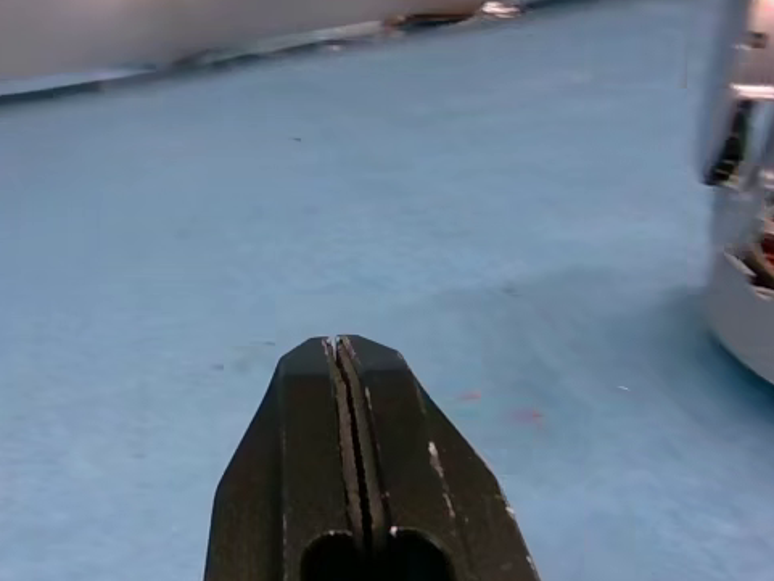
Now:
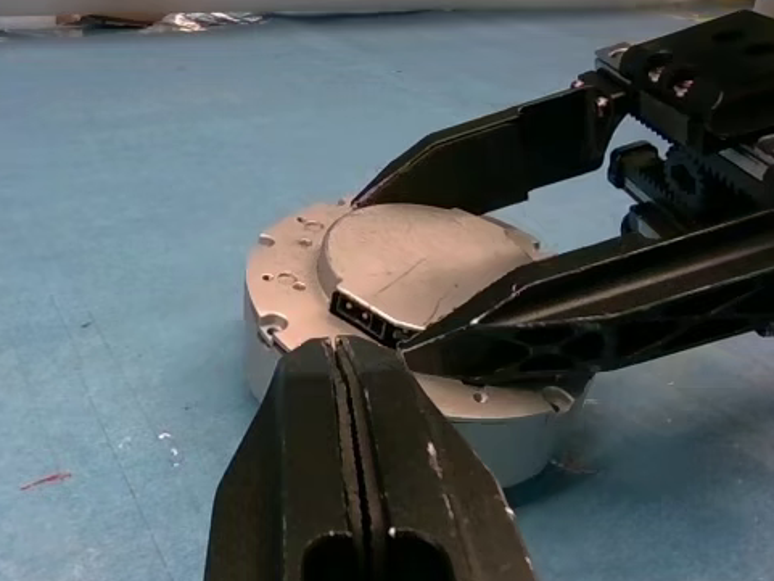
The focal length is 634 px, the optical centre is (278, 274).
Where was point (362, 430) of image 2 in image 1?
on the gripper
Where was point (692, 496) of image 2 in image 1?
out of view
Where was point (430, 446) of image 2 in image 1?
on the gripper
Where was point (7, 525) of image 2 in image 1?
hidden
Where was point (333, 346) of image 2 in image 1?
on the gripper
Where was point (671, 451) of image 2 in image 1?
out of view
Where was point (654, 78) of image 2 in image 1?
out of view
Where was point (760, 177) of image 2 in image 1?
out of view
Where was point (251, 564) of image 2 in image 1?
on the gripper
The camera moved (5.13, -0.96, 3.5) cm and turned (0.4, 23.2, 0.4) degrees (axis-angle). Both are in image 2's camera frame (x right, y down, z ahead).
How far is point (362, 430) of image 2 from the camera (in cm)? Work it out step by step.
In image 1: it moves with the camera, so can't triangulate
Depth ≈ 7.2 cm
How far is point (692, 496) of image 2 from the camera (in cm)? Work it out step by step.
In image 1: out of view, so can't triangulate
Depth ≈ 17.1 cm
